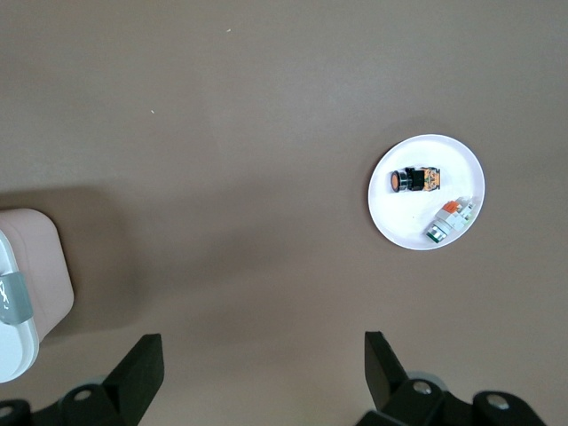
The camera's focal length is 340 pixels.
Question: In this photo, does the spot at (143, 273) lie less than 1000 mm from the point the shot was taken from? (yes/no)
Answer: Yes.

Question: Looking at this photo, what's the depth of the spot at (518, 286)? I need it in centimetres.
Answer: Roughly 59 cm.

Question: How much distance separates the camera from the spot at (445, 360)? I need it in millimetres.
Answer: Roughly 622 mm.

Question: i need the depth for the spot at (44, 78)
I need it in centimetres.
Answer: Roughly 52 cm.

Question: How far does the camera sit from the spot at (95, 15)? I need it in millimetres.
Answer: Roughly 498 mm.

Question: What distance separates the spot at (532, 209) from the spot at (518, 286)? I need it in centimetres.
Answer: Roughly 14 cm.

